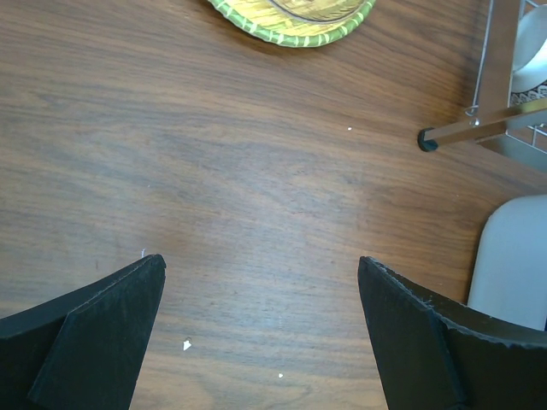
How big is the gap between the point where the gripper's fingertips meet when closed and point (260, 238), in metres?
0.13

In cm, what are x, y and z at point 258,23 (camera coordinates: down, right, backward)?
(-14.3, -1.6, -25.6)

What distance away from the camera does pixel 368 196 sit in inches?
12.38

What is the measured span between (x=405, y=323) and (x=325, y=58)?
0.862 feet

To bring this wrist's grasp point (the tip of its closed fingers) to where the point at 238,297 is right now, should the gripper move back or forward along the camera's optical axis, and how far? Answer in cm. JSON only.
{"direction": "forward", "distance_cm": 12.8}

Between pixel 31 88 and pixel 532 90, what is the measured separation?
1.248 feet

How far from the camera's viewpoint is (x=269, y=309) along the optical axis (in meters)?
0.28

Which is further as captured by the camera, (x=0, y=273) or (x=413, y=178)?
(x=413, y=178)

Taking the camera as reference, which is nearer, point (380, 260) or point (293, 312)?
point (293, 312)

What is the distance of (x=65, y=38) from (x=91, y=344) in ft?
0.77

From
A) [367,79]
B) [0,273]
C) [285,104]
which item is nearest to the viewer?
[0,273]

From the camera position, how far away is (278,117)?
0.28 meters

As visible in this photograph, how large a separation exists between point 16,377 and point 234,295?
216mm

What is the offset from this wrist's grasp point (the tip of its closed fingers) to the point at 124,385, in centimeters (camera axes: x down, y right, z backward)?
(3.4, -4.2, 4.0)

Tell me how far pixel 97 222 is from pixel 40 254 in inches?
1.68

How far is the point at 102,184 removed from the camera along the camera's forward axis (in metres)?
0.24

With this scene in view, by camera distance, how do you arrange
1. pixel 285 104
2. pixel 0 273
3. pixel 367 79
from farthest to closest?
1. pixel 367 79
2. pixel 285 104
3. pixel 0 273

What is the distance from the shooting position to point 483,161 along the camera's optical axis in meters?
0.36

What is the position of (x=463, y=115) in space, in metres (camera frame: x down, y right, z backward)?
(-0.097, 0.195, -0.349)

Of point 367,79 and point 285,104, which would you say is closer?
point 285,104

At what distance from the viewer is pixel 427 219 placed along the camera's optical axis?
0.34 m

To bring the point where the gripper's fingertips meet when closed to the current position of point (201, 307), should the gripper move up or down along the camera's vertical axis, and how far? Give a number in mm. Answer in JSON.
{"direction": "down", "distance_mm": 55}

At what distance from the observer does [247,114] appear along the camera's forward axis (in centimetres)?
27.6

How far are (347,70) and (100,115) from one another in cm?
21.2

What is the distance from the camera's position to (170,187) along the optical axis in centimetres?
25.8

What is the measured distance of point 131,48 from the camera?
0.25 m

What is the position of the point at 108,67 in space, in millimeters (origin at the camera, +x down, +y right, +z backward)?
(-103, -125, -242)
